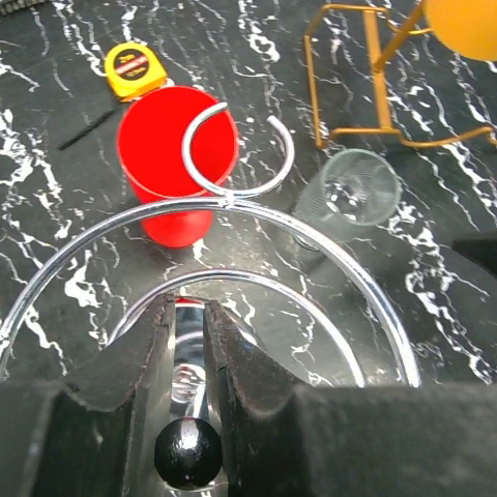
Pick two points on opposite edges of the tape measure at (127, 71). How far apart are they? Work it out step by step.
Real size ~ 5.8 cm
Edge pixels: (108, 81), (155, 57)
Size in pixels = sqrt((155 - 108)**2 + (81 - 57)**2) = 53 px
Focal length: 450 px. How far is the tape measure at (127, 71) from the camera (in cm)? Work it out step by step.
Distance = focal length * real size / size in pixels = 450 * 5.8 / 53 = 49.2 cm
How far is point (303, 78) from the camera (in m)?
0.516
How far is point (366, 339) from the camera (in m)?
0.454
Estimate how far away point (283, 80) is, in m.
0.514
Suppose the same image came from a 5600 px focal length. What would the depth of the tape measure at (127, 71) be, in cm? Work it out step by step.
Distance = focal length * real size / size in pixels = 5600 * 5.8 / 53 = 612.8 cm
